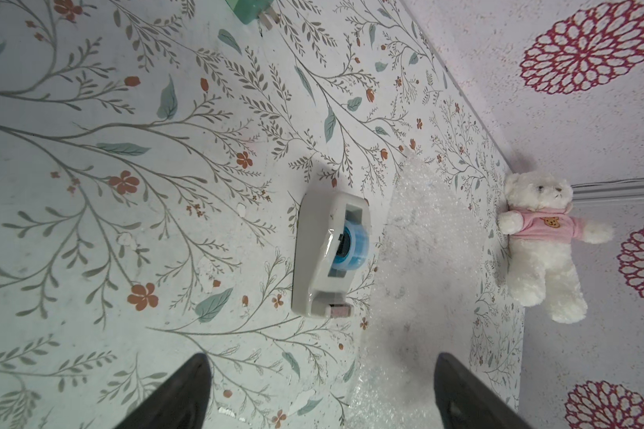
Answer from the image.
Q: How far must the jaws travel forward to reach the level of the bubble wrap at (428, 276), in millimeters? Digits only.
A: 247
Q: Would you say the bubble wrap is left or right of the gripper?
A: right
